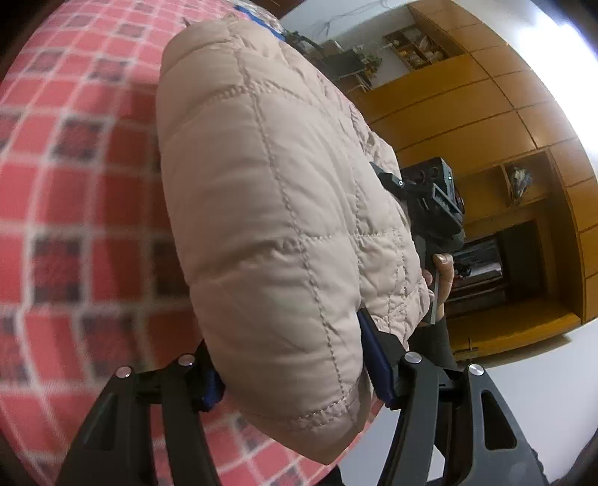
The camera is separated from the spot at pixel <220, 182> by 2.8 in.
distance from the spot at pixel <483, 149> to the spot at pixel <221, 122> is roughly 74.0 in
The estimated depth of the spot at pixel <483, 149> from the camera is 44.7 in.
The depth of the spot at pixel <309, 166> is 3.2 in.
